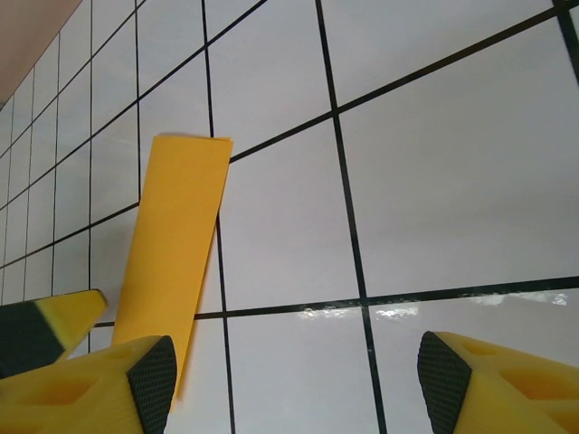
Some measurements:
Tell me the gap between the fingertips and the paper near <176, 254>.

It measures 196 millimetres.

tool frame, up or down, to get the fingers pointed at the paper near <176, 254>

The gripper should go down.

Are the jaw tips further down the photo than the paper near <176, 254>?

Yes.

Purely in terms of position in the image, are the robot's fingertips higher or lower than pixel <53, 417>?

In the image, the robot's fingertips appear higher than pixel <53, 417>.

